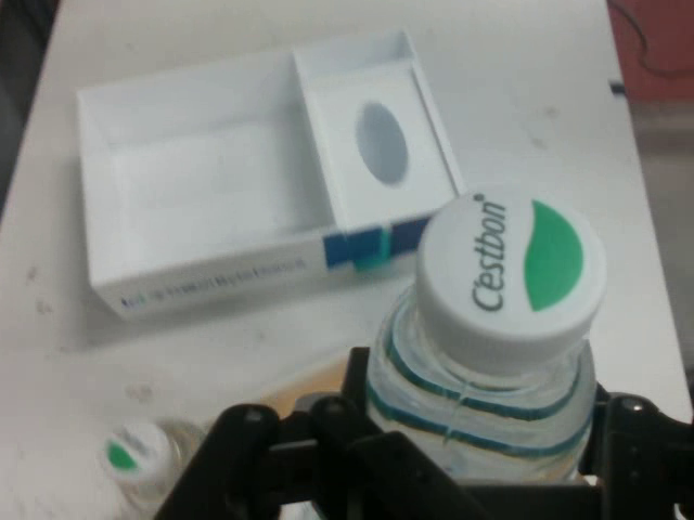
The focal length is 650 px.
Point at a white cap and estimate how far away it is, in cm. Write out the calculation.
Pixel: (138, 450)
Edge pixels: (102, 453), (172, 453)
Apparent size = 172 - 102 = 70 px
Actual size ≈ 3.4 cm
Distance from the camera = focal length * actual size / apparent size = 650 * 3.4 / 70 = 31.6 cm
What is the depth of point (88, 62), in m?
0.704
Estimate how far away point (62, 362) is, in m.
0.556
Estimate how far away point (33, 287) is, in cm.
58.9
